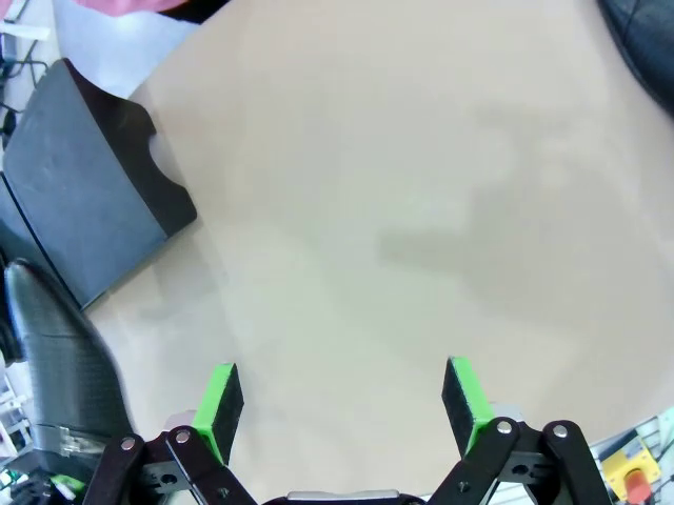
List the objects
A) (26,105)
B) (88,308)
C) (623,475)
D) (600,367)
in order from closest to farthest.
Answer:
(600,367)
(26,105)
(623,475)
(88,308)

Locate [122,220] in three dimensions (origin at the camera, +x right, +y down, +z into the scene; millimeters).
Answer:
(-225, -42, 356)

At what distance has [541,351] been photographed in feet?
1.01

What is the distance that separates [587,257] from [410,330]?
17.5 cm

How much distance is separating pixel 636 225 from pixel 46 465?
52.9 centimetres

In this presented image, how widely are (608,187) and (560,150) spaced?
0.174 feet

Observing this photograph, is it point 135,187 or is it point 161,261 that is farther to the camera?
point 161,261

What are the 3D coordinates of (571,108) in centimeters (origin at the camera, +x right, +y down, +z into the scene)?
(19.5, -12.7, 25.9)

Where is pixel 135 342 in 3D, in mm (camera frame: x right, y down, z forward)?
(-291, 118, 490)

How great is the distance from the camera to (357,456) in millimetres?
398

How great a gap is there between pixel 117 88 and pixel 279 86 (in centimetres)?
174.1

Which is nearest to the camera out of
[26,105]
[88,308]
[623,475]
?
[26,105]

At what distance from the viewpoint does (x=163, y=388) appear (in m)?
0.49

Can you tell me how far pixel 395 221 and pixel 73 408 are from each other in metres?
0.31

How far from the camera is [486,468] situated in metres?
0.08

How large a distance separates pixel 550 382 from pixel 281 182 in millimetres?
322

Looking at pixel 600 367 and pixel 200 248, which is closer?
pixel 600 367

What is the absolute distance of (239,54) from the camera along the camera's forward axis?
0.35 metres

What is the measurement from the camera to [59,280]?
0.42m

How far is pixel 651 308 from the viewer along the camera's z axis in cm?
26.2

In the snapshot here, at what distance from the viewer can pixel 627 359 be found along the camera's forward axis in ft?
0.91

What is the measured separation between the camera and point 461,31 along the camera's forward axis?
0.28 meters
